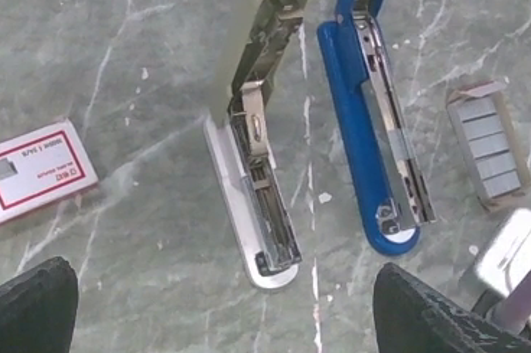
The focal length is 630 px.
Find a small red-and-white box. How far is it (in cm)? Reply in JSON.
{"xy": [18, 175], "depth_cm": 30.6}
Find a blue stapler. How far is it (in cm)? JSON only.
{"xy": [387, 180], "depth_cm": 37.9}
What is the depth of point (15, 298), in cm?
11.3
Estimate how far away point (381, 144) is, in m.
0.38
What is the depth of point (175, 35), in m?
0.37
